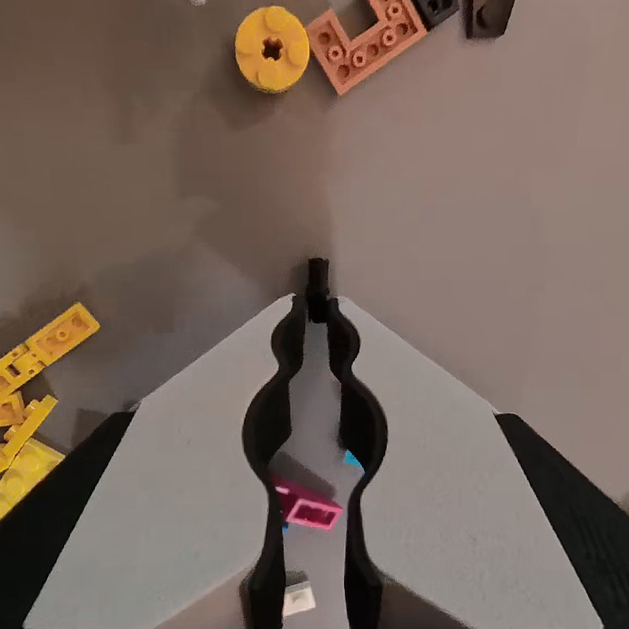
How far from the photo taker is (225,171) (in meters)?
0.146

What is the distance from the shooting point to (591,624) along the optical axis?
0.063 m

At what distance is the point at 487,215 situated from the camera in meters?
0.156

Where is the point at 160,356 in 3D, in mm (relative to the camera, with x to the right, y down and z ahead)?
(-40, 12, 155)

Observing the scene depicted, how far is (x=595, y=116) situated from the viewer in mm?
153

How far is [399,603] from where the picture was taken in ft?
0.218

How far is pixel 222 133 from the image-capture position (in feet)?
0.472

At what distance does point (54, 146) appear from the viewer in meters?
0.140

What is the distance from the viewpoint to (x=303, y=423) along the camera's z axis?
0.164m
